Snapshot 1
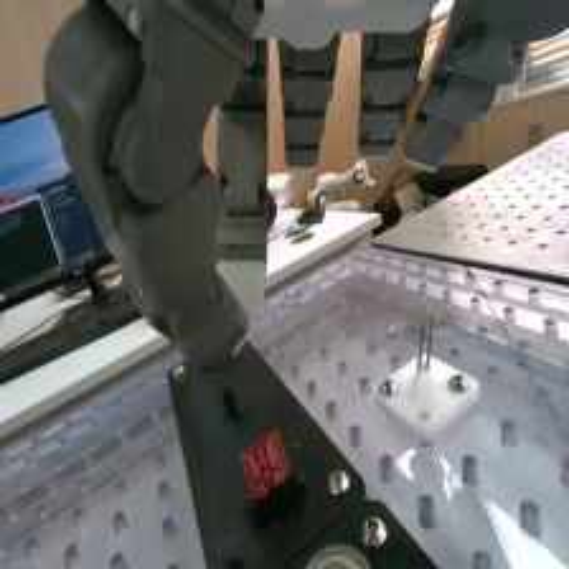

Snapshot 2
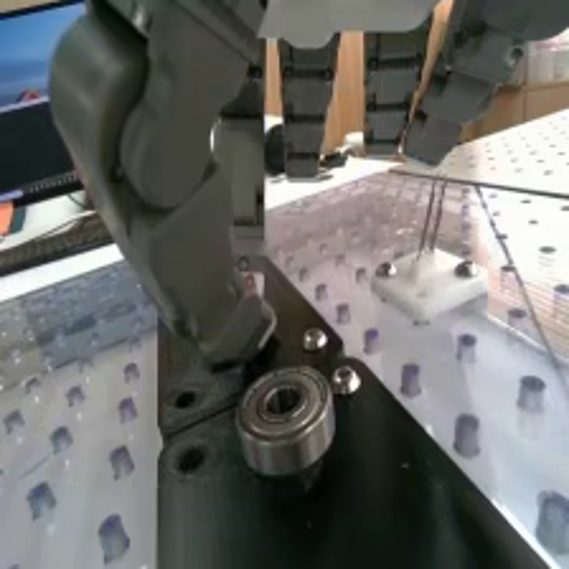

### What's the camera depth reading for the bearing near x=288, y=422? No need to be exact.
0.08 m

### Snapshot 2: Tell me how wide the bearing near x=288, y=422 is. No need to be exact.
0.02 m

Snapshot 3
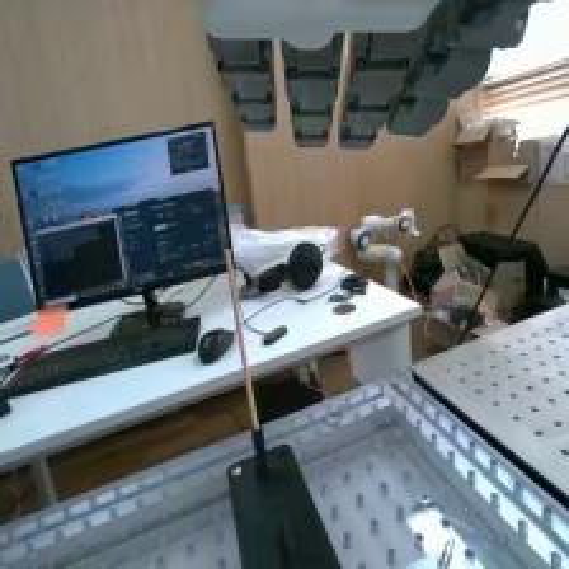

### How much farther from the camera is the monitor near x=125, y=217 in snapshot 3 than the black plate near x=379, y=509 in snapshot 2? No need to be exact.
0.90 m

